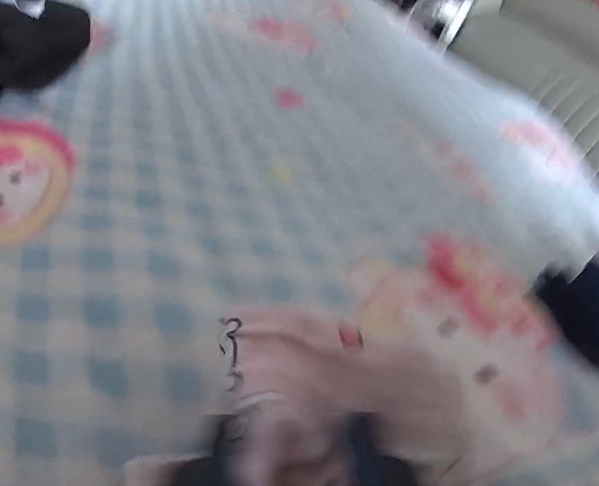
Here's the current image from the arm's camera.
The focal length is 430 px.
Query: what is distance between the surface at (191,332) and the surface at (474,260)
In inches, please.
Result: 10.9 inches
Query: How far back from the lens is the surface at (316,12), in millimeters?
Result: 883 millimeters
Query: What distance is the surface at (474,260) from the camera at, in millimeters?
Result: 361 millimeters
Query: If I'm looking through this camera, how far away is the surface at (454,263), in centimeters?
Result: 33.9 centimeters
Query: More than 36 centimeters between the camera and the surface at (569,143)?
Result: yes
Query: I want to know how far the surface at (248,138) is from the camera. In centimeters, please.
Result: 34.2 centimeters
